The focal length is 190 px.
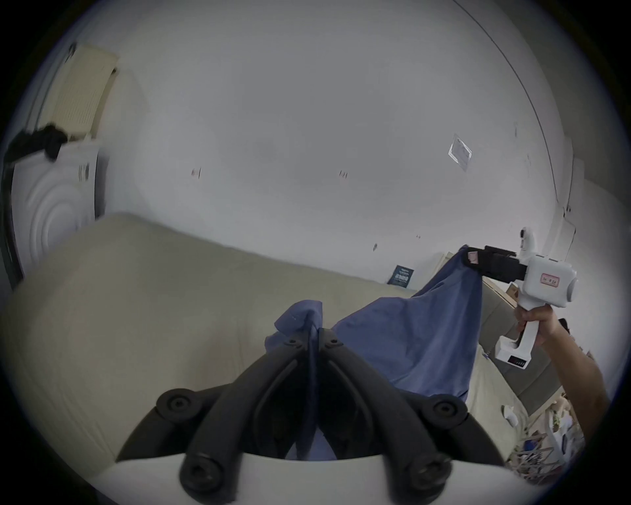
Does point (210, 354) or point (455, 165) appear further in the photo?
point (455, 165)

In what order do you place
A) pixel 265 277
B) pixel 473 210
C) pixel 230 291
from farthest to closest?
pixel 473 210
pixel 265 277
pixel 230 291

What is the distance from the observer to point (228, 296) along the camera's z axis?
0.514 metres

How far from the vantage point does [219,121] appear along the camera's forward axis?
0.594 metres

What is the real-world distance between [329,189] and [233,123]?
529 mm

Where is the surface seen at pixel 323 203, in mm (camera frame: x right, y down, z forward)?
(34, -235, 853)

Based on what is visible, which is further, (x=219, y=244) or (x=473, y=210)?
(x=473, y=210)

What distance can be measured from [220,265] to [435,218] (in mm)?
1211

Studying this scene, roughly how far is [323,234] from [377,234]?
0.308m

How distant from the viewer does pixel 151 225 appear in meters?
0.633

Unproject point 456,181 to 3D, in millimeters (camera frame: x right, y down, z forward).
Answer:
(907, -465, 924)

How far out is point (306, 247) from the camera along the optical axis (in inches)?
36.81

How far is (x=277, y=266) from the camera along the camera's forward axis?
2.612ft

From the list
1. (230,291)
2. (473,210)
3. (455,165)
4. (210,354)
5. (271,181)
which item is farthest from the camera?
(473,210)

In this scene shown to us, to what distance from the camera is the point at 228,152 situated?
66.6 centimetres

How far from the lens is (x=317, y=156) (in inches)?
29.61

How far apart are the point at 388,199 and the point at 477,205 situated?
86.1cm

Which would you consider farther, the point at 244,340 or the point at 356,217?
the point at 356,217

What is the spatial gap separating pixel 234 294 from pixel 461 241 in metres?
1.531

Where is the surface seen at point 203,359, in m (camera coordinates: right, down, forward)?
(-0.241, 0.227, 0.309)

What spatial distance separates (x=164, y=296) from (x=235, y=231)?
489 millimetres

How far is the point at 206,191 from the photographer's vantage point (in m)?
0.717

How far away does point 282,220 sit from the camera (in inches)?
33.46
